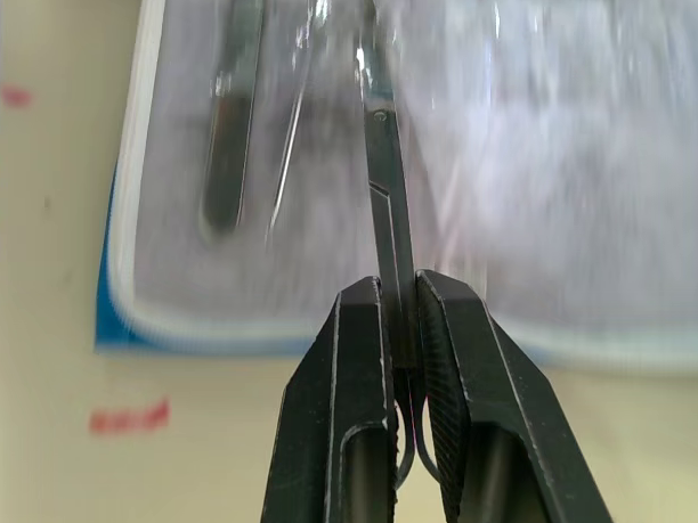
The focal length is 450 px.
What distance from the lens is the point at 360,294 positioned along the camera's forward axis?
8.8cm

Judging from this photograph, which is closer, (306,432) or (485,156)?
(306,432)

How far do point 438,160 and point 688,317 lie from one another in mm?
83

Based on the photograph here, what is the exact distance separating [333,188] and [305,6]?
2.20 inches

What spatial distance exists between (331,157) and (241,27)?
47 millimetres

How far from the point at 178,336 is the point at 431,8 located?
12.0 cm

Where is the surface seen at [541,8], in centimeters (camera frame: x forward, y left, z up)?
(13.1, -5.8, 7.6)

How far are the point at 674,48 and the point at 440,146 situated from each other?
80 millimetres

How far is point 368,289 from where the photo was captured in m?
0.090

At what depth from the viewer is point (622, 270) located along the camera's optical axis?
0.404ft

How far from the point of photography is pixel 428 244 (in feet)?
0.403

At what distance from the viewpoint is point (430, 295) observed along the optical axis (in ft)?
0.283

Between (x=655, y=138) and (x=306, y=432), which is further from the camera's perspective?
(x=655, y=138)

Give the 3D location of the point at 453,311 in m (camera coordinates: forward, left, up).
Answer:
(0.076, -0.018, -0.009)

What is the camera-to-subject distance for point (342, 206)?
12.3 cm

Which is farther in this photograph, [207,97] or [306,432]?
[207,97]

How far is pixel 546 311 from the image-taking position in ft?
0.412

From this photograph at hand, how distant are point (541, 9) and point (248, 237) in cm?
11.0

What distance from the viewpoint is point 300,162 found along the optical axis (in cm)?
12.5

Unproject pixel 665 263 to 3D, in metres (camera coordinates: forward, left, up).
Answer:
(0.123, -0.089, -0.001)

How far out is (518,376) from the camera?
0.212 ft
